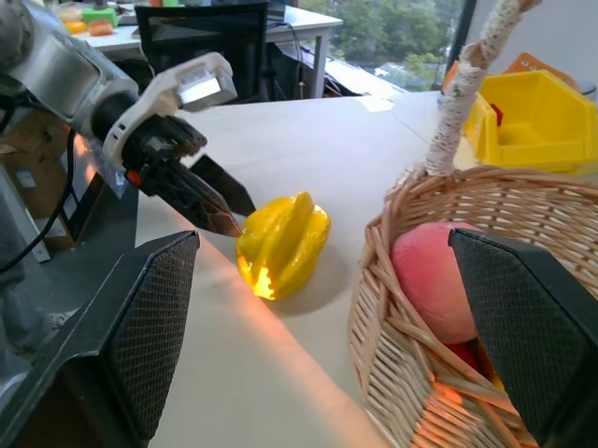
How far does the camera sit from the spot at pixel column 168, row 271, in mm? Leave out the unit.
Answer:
79
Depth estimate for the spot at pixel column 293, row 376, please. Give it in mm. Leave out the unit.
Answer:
243
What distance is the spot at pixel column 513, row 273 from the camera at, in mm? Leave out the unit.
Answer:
74
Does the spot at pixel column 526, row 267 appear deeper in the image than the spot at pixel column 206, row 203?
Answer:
nope
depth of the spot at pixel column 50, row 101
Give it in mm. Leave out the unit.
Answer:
266
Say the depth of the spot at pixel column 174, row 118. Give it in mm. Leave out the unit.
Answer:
273
